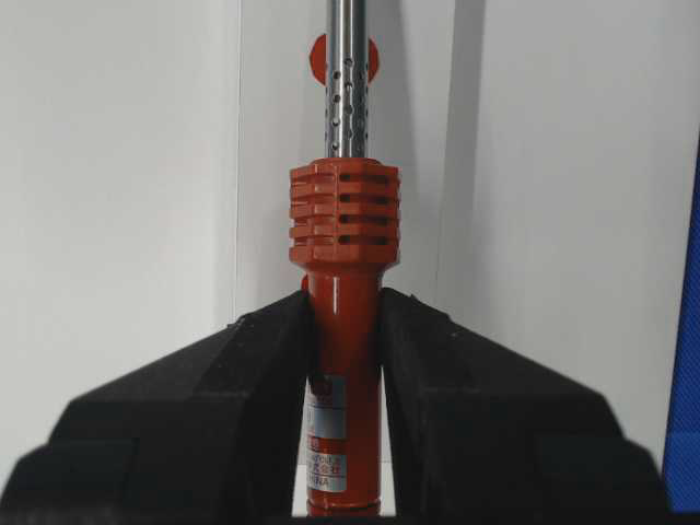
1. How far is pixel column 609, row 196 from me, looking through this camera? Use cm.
22.2 centimeters.
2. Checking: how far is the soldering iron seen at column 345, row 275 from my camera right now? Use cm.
15.0 centimeters.
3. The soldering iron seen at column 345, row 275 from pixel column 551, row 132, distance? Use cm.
10.1 centimeters.
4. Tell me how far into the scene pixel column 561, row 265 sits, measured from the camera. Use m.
0.225 meters.
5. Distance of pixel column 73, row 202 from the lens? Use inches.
8.2 inches.
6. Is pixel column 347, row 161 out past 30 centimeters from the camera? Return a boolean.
False
